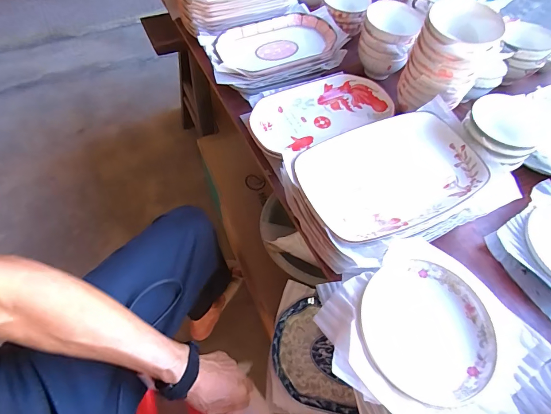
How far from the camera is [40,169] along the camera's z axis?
1.293 m

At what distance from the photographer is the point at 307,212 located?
53.1 cm

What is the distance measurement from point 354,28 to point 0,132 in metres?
1.463

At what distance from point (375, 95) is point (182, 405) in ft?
2.901

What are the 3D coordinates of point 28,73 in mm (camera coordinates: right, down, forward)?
(-1147, -615, 1573)

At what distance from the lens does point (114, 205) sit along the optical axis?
122.4 centimetres

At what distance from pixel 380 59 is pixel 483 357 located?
63.0 cm

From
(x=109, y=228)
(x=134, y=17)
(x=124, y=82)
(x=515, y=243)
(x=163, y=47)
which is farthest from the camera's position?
(x=134, y=17)

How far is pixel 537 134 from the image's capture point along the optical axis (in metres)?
0.636

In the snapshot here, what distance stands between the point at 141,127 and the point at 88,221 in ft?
1.557

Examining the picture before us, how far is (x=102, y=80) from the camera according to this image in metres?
1.605

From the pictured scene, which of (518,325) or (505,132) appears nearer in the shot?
(518,325)

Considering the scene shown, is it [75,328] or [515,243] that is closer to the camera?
[75,328]

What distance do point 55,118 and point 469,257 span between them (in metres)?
1.640

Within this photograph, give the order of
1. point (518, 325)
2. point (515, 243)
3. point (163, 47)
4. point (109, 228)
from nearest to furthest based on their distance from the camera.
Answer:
point (518, 325) < point (515, 243) < point (163, 47) < point (109, 228)

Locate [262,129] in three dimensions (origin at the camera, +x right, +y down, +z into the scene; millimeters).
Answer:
(-28, -161, 704)

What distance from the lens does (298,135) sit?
2.326 ft

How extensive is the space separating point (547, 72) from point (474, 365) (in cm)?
80.2

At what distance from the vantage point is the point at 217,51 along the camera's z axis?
2.486 feet

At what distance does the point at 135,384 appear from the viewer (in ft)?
1.478

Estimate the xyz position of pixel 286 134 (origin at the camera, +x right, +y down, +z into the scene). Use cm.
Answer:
(2.2, -14.9, 70.4)

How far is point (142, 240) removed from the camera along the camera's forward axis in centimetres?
55.9

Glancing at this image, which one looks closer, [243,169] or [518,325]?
[518,325]
